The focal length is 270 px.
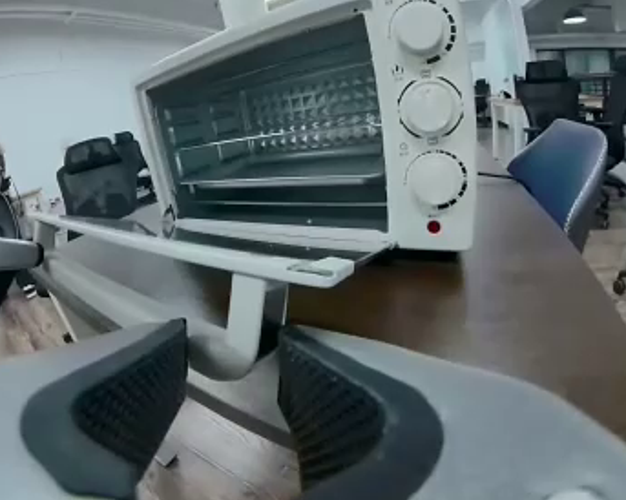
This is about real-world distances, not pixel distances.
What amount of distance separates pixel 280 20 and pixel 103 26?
4409 millimetres

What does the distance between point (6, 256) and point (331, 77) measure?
526mm

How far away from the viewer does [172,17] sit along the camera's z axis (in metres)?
3.031

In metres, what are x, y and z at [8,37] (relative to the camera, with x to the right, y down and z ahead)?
(-3.231, -2.252, 1.210)

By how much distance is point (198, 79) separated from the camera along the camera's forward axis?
0.965 feet

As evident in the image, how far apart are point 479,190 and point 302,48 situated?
1.216 ft

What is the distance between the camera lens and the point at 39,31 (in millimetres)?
1509

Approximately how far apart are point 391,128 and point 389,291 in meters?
0.145

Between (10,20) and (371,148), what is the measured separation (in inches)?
161.89

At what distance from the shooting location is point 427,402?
0.065 metres

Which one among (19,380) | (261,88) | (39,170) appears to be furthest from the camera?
(39,170)

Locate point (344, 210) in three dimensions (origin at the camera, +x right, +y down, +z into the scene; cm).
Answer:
(3.9, -4.7, 34.4)

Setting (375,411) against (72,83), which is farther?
(72,83)

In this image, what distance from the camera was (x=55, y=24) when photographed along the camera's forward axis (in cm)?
165.3

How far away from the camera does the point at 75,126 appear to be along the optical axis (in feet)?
7.597

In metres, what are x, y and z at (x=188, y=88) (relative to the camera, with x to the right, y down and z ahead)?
(-0.167, -0.227, 0.316)

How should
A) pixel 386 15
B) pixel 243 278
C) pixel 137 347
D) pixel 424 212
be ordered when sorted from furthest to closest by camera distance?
1. pixel 424 212
2. pixel 386 15
3. pixel 243 278
4. pixel 137 347

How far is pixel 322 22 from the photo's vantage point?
8.15 inches

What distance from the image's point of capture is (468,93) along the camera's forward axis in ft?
0.656

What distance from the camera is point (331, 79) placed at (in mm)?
439

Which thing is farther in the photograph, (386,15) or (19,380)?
(386,15)

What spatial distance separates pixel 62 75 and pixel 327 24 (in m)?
3.918
